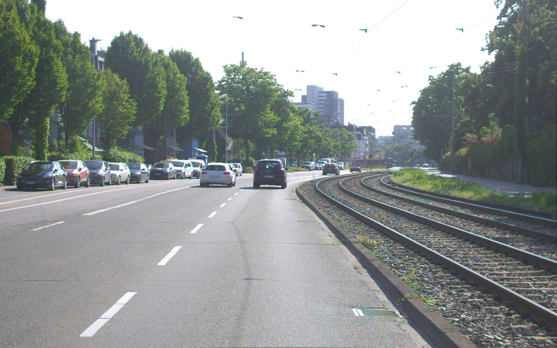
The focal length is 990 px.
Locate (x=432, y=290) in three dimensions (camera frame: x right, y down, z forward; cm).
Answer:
(190, 145, 1211)

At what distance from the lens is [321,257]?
16.1m

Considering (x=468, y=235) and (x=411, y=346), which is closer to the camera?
(x=411, y=346)

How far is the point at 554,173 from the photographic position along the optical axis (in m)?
53.0

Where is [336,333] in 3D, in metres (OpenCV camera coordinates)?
(0.56, 1.50, 9.18)

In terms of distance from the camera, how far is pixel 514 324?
387 inches

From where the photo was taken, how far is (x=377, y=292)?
11.9 metres

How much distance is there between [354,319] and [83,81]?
61787 mm

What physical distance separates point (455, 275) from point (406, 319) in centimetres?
426

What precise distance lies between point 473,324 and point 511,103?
232 ft

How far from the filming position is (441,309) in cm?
1046

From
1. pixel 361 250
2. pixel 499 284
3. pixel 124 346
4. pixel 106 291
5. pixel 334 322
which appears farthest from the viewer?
pixel 361 250

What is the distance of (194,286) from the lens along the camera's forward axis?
12.3 meters

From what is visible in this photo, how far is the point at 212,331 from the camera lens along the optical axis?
8.98 meters

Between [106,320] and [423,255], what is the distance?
8.58 m

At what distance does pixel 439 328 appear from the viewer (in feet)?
28.9

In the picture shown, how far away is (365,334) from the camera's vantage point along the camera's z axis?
8969 mm

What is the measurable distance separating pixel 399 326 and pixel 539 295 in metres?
3.52

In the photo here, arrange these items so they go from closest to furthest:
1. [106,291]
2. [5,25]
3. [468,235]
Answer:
1. [106,291]
2. [468,235]
3. [5,25]

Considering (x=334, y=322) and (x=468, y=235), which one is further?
(x=468, y=235)

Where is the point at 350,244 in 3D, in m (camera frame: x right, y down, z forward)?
(1.41, 1.38, 18.82)

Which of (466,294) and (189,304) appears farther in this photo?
(466,294)

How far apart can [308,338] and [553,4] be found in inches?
2253
